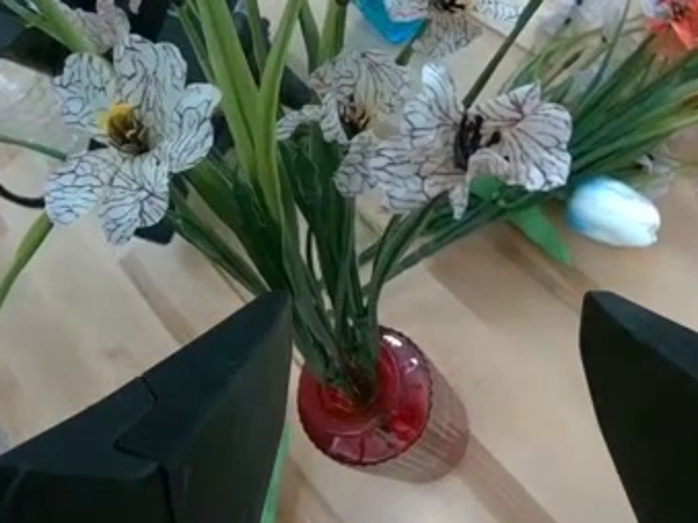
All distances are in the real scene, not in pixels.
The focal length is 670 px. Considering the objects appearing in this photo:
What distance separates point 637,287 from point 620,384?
27.1 centimetres

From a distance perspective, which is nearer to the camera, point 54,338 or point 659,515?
point 659,515

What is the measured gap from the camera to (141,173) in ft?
0.367

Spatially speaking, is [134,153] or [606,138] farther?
[606,138]

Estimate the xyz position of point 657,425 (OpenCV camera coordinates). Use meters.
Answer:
(0.038, 0.020, 0.082)

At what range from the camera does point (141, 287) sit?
0.419 m

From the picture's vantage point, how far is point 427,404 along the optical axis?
0.239 m

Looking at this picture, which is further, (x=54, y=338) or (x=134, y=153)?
(x=54, y=338)

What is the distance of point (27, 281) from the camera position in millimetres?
443

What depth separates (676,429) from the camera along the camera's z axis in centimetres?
7.8

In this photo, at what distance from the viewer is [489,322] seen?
353mm

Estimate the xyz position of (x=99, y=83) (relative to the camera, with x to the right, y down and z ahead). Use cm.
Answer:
(-4.1, -3.0, 11.2)

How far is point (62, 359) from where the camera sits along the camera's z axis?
1.365 feet

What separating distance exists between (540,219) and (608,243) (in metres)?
0.038

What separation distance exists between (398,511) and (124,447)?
0.295 metres

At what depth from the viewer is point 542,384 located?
0.335 metres

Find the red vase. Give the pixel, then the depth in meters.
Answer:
(367, 412), 0.236 meters

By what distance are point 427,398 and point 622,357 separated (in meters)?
0.153
